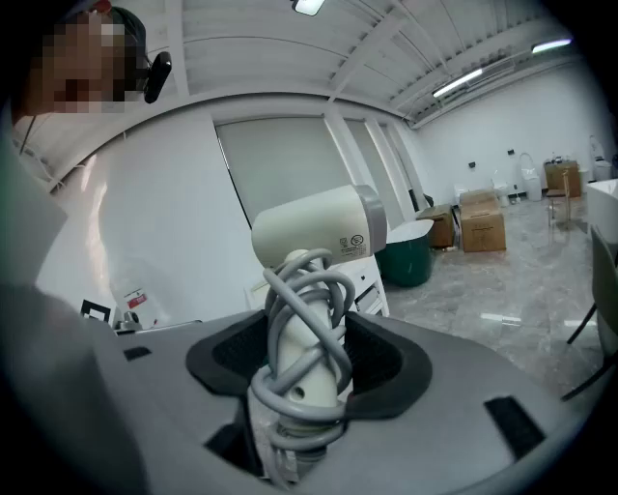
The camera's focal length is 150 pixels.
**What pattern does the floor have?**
Grey marble-like veining

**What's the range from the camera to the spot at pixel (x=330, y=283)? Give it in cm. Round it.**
Approximately 9 cm.

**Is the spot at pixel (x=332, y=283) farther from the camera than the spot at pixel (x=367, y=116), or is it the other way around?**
The spot at pixel (x=367, y=116).

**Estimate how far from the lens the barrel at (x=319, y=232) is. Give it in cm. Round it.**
Approximately 11 cm.

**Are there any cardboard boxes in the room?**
Yes, there are brown cardboard boxes on the floor in the background.

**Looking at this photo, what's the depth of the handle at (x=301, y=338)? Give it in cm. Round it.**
Approximately 7 cm.

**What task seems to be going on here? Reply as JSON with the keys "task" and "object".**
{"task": "handling or holding an object", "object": "hair dryer"}

